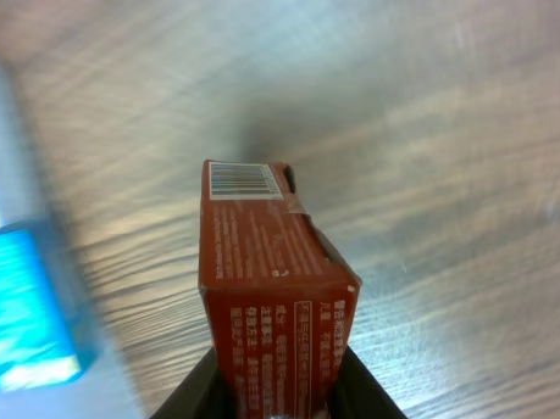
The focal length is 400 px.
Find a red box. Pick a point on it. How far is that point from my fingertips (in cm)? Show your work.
Where the fingertips would meet: pixel (275, 362), depth ≈ 9.5 cm
Red box: pixel (277, 280), depth ≈ 6.8 cm
Ahead = object depth - fingertip depth = 6.8 - 9.5 = -2.7 cm
Right of the fingertips ≈ 0.0 cm
Down from the fingertips ≈ -2.4 cm
Distance = √(ahead² + right² + down²) = √((-2.7)² + 0.0² + (-2.4)²) = 3.6 cm
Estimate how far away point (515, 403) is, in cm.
23.5
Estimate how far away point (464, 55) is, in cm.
18.4
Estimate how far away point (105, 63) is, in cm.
19.3
